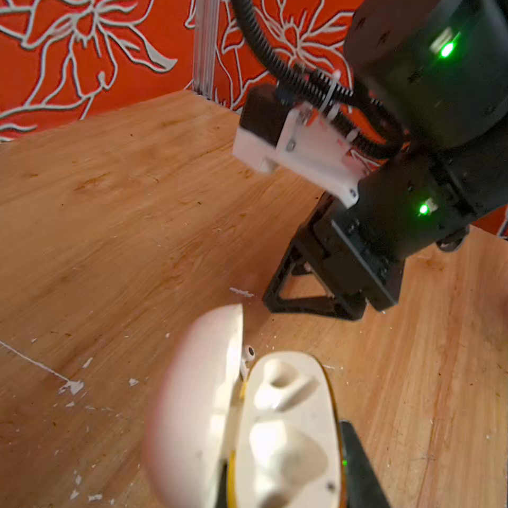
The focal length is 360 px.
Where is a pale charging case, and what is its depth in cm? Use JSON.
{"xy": [259, 426], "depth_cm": 6.9}
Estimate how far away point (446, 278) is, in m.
0.491
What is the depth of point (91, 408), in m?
0.278
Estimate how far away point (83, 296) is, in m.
0.351
